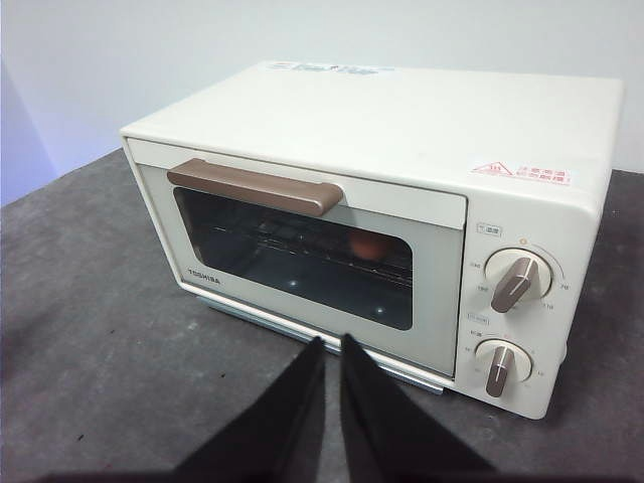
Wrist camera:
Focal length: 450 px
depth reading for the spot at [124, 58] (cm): 91.9
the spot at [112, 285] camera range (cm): 54.2
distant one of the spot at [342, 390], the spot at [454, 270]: spot at [454, 270]
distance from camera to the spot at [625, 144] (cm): 63.1
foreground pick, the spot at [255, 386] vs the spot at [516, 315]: spot at [516, 315]
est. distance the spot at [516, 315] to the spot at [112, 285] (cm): 45.7
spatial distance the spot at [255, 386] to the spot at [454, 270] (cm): 21.6
